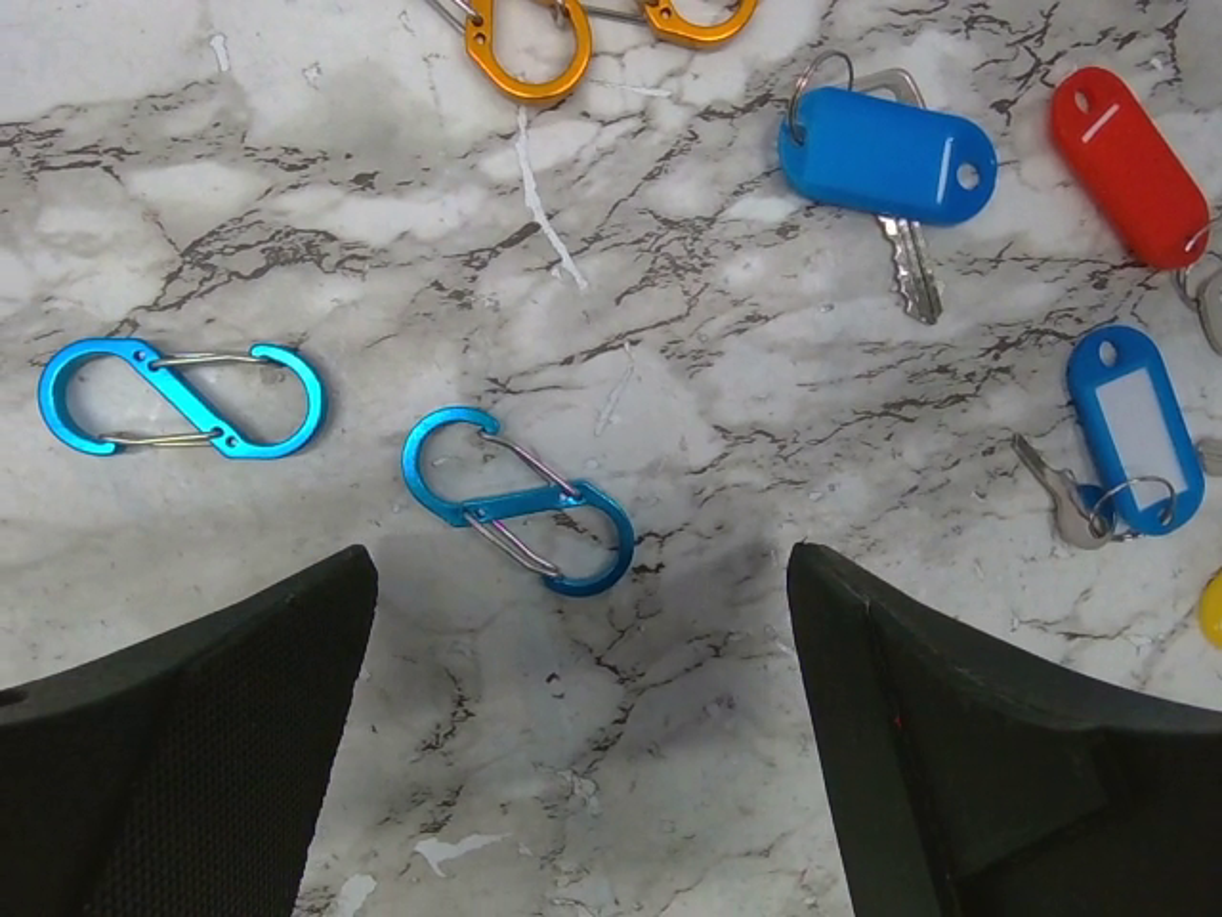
Q: Starting at the silver key seen at x=1072, y=514 and applying the offset to the blue tag seen at x=875, y=153 twice, on which side of the blue tag seen at x=875, y=153 do you land, right or left?
A: left
Q: Reading the objects left to right like words in a sentence, does the blue clip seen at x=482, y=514 come before or after the silver key seen at x=1072, y=514?
A: before
Q: With only leftward moves allowed in the camera's view, which of the blue tag seen at x=875, y=153 or the blue clip should be moved to close the gap between them?
A: the blue tag
